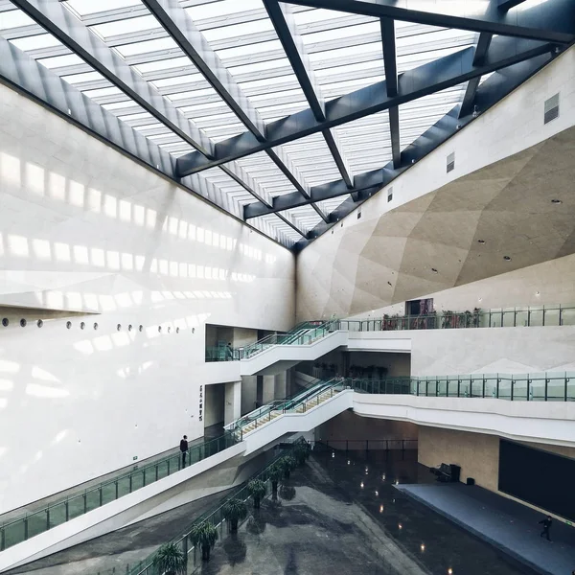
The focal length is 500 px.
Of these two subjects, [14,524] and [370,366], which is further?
[370,366]

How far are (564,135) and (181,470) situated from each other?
1523cm

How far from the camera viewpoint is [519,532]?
15.8 metres

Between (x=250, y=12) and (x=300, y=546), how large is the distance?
14175 millimetres

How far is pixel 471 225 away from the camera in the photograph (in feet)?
62.8

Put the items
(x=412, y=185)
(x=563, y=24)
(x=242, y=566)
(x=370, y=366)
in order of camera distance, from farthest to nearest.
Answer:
(x=370, y=366)
(x=412, y=185)
(x=242, y=566)
(x=563, y=24)

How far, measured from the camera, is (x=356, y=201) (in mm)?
26844

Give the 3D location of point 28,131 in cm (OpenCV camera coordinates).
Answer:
(-664, -399, 1271)

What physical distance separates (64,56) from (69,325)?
736cm

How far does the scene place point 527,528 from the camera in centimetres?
1614

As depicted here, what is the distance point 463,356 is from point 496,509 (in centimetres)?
600

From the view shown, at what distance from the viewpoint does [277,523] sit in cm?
1636

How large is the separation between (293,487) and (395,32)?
669 inches

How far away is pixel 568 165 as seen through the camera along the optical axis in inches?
530

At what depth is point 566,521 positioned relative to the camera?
16672 millimetres

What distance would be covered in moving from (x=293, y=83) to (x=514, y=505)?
16670 millimetres

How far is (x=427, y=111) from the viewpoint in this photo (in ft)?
55.9

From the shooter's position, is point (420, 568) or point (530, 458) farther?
point (530, 458)

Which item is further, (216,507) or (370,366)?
(370,366)

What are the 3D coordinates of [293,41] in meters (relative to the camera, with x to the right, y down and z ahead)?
(0.14, -5.47, 11.05)

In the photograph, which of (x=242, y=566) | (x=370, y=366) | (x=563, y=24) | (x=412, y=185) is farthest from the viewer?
(x=370, y=366)

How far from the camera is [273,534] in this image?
15.4m

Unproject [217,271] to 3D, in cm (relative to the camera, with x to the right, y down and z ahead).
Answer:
(-345, -77, 2430)
